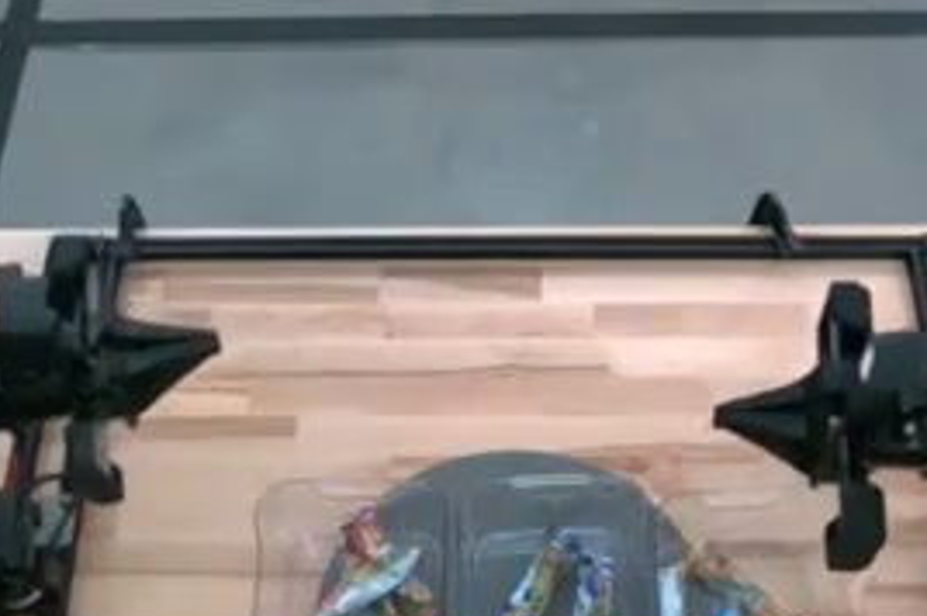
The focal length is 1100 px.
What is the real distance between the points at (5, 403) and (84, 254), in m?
0.11
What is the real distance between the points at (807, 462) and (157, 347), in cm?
43.0
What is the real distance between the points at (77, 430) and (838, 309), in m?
0.48
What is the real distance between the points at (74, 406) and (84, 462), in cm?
6.7
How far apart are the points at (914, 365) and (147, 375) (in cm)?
47.3
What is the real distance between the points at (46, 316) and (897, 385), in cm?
49.6
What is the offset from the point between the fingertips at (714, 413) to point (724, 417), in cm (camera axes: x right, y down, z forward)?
0.5, 0.2, -0.8
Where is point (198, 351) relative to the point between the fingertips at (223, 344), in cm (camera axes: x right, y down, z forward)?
-1.3, 0.5, -1.2
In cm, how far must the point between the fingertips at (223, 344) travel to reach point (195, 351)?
2.0
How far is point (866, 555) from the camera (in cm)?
65.9
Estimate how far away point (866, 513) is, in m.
0.65
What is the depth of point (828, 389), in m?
0.70
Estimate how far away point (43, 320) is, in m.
0.65
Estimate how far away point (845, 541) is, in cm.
64.4
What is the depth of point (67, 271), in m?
0.72
